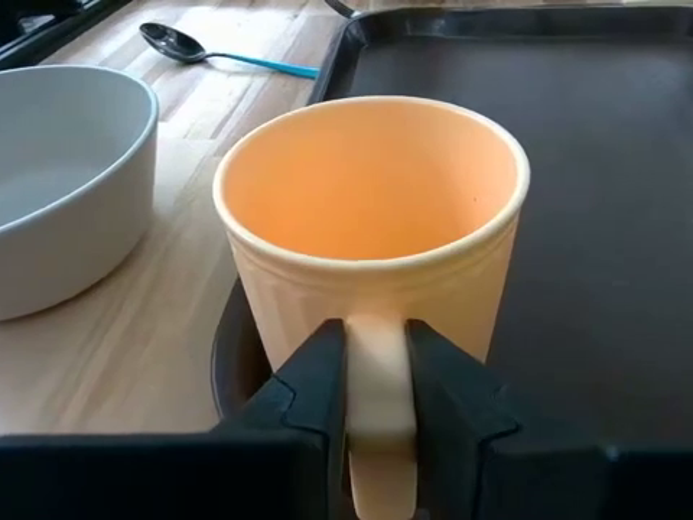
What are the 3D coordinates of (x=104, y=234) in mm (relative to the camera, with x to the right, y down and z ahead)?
(-109, -11, 208)

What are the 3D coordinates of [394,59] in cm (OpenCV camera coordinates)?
(4.3, -17.6, 41.4)

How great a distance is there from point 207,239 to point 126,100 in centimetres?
9.2

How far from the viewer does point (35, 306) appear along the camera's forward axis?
208 millimetres

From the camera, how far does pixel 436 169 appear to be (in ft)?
0.536

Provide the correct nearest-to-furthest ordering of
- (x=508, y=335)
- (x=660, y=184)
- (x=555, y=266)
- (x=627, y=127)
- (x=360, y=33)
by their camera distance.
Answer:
(x=508, y=335) < (x=555, y=266) < (x=660, y=184) < (x=627, y=127) < (x=360, y=33)

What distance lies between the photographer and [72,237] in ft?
0.627

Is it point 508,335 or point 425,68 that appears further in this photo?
point 425,68

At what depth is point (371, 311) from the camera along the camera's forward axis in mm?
108

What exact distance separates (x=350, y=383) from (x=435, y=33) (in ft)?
1.427

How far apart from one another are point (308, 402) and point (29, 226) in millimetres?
155

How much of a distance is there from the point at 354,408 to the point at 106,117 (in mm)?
265

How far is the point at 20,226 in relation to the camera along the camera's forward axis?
168 mm

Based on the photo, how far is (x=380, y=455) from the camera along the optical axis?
0.283 ft

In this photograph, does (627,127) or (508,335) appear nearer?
(508,335)

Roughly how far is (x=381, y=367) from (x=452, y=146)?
0.091 metres

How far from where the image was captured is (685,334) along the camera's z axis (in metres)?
0.196

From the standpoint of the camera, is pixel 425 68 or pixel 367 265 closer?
pixel 367 265

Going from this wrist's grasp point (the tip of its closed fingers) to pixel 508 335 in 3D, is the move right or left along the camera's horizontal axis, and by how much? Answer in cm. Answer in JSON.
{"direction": "right", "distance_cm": 6.0}

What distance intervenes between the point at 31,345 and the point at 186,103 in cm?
23.8

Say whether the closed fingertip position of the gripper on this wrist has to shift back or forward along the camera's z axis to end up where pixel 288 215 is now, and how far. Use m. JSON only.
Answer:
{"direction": "forward", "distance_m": 0.053}

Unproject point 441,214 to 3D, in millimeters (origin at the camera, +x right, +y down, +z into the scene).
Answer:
(34, -16, 169)

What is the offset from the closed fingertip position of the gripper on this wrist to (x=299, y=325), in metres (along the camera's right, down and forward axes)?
(-0.020, -0.003, 0.009)

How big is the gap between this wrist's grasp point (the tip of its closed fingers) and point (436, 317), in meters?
0.016

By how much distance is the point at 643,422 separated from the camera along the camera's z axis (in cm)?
16.9

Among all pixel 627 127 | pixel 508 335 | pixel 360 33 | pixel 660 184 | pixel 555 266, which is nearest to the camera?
pixel 508 335

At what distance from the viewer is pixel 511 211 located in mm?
114
